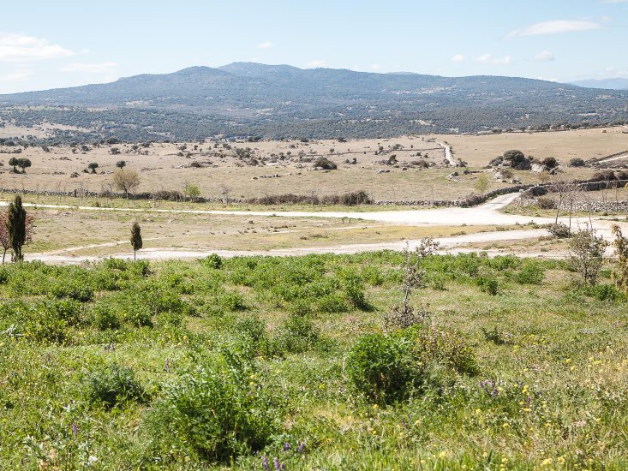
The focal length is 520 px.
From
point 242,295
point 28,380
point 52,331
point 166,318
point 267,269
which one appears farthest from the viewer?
point 267,269

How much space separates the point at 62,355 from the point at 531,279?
20385 millimetres

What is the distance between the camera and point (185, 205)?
79545 mm

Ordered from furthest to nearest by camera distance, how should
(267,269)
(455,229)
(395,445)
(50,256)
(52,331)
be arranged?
(455,229), (50,256), (267,269), (52,331), (395,445)

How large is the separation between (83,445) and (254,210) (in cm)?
6972

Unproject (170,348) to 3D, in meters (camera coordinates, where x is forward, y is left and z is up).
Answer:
(11.35, 3.13, -2.45)

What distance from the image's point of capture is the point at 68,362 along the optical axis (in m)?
9.57

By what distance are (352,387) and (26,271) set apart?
54.0 ft

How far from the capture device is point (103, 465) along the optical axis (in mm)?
5924

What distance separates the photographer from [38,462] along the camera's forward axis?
19.9 ft

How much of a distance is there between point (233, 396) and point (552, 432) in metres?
3.59

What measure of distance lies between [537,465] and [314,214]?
210 ft

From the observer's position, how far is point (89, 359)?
32.6 ft

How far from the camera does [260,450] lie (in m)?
6.16

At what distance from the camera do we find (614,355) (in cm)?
974

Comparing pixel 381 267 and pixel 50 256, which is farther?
pixel 50 256

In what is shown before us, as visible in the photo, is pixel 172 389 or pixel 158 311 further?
pixel 158 311

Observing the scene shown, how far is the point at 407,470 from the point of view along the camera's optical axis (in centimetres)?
494

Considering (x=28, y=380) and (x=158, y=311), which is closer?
(x=28, y=380)

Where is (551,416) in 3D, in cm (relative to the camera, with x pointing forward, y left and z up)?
(614, -276, -211)

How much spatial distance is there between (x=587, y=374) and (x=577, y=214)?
5861 cm

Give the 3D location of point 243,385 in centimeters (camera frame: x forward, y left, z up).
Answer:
(682, 92, -196)

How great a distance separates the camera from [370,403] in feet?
25.7
